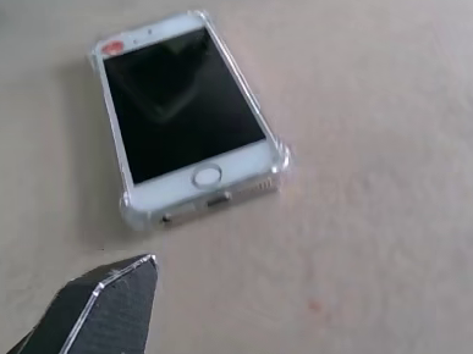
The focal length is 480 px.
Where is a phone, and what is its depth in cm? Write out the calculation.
Position in the image: (197, 145)
Edge pixels: (114, 139), (252, 93)
Apparent size = √((252 − 114)² + (139 − 93)²) = 145 px
Real size ≈ 6.0 cm
Depth = focal length × real size / apparent size = 480 × 6.0 / 145 = 19.9 cm
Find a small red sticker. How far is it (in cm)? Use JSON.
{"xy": [115, 46], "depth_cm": 23.7}
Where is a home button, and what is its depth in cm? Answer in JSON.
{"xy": [208, 176], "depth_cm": 17.7}
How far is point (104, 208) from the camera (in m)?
0.183
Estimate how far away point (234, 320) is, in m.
0.145
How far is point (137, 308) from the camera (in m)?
0.091
